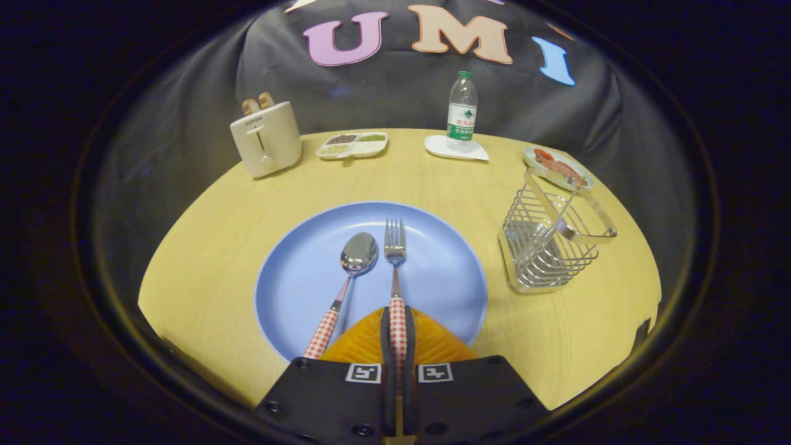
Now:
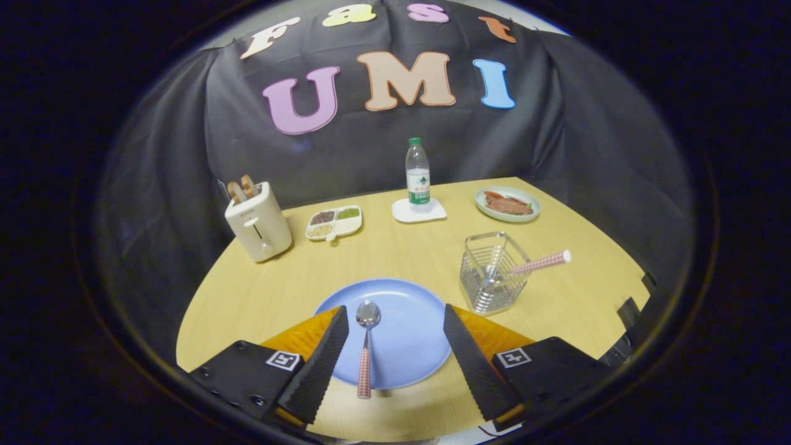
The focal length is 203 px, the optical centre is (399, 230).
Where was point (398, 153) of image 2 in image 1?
[441, 95]
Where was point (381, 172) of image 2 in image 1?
[420, 111]
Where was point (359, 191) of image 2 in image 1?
[391, 125]
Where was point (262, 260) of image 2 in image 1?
[260, 176]
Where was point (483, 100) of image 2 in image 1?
[542, 69]
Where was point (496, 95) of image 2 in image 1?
[556, 70]
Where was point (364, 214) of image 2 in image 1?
[391, 141]
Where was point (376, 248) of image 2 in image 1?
[396, 176]
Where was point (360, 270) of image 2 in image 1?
[368, 195]
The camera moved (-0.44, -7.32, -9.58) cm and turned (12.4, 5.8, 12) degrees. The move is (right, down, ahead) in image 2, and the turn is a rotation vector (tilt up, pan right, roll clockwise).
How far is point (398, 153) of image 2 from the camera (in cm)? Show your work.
Same point in image 1: (441, 95)
Lens distortion: too large to triangulate
Depth by eye ≈ 69.0 cm
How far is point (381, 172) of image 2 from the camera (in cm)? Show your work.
Same point in image 1: (420, 111)
Lens distortion: too large to triangulate
Depth by eye ≈ 72.6 cm
